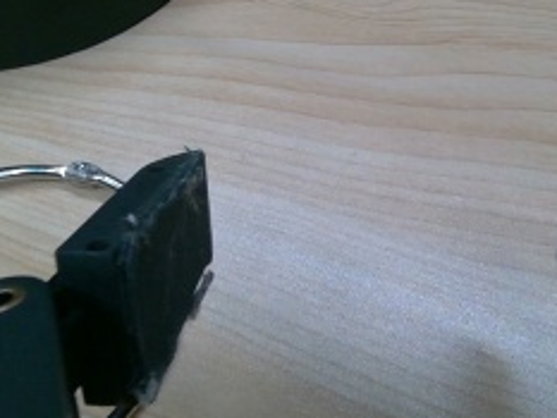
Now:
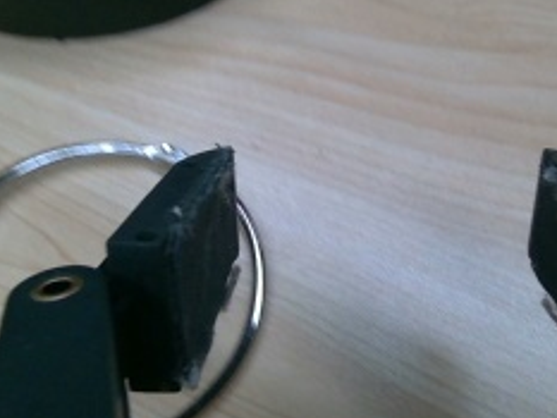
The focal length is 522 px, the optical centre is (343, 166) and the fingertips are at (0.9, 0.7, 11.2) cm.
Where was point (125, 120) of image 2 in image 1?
[41, 144]
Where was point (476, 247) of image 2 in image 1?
[405, 235]
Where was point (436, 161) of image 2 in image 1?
[361, 154]
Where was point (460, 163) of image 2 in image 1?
[386, 154]
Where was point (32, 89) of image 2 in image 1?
out of view
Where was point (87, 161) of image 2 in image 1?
out of view
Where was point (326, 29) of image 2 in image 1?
[249, 39]
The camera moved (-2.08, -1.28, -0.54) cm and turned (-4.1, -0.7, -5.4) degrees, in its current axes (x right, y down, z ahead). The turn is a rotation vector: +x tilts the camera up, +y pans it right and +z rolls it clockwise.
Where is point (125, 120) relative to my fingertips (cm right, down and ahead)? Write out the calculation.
Same point in image 1: (41, 144)
Lens distortion: small
Without the rotation = (41, 144) rotated by (4.1, 0.7, 5.4) degrees = (52, 79)
Shift in x = 52 - 125 = -73 px
Pixels from centre = 52 - 343 = -291 px
Depth = (focal length * move right - pixels from centre * move ahead) / shift = (522 * (-2.08) - (-291) * (-0.54)) / (-73) = (-1085.76 - 157.14) / (-73) = -1242.9 / (-73) = 17.0 cm
Right of the camera = (x - centre x) * depth / focal length = (125 - 343) * 17.0 / 522 = -7.1 cm
Down from the camera = (y - centre y) * depth / focal length = (120 - 166) * 17.0 / 522 = -1.5 cm
Offset = (right, down, depth) - fingertips = (-7.1, -1.5, 17.0) - (0.9, 0.7, 11.2) = (-8.0, -2.2, 5.8) cm
Would the fingertips close on that exact spot? no
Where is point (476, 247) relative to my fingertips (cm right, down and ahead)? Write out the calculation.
Same point in image 1: (405, 235)
Lens distortion: small
Without the rotation = (405, 235) rotated by (4.1, 0.7, 5.4) degrees = (406, 203)
Shift in x = 406 - 476 = -70 px
Pixels from centre = 406 - 343 = 63 px
Depth = (focal length * move right - pixels from centre * move ahead) / shift = (522 * (-2.08) - 63 * (-0.54)) / (-70) = (-1085.76 - (-34.02)) / (-70) = -1051.74 / (-70) = 15.0 cm
Right of the camera = (x - centre x) * depth / focal length = (476 - 343) * 15.0 / 522 = 3.8 cm
Down from the camera = (y - centre y) * depth / focal length = (247 - 166) * 15.0 / 522 = 2.3 cm
Offset = (right, down, depth) - fingertips = (3.8, 2.3, 15.0) - (0.9, 0.7, 11.2) = (2.9, 1.6, 3.8) cm
Would the fingertips close on that exact spot? no
